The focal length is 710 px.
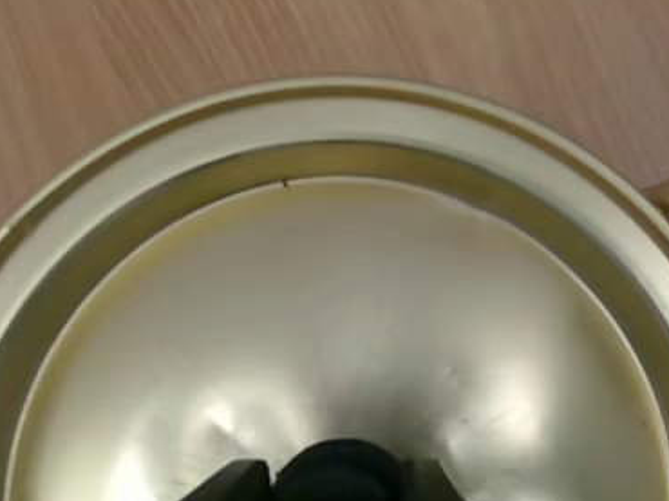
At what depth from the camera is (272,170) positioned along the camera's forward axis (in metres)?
0.15

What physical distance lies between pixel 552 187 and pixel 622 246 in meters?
0.02

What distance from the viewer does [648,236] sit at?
13.2cm

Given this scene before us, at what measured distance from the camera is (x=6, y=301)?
15.1 cm

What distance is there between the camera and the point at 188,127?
151mm

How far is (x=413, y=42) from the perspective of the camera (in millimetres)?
219

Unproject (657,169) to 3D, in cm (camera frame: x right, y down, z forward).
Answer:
(9.7, -2.5, 20.4)

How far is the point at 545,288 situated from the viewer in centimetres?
14.3

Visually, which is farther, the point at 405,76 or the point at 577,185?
the point at 405,76

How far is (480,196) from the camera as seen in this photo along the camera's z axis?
0.476ft

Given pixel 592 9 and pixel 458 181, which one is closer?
pixel 458 181

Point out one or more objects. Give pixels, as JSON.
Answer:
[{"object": "lid", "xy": [366, 311]}]

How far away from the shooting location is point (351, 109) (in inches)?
5.71

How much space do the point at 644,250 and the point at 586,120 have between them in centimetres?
8.8

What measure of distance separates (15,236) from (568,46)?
16.1 centimetres

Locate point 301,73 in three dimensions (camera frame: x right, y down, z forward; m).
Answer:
(-0.010, -0.053, 0.221)
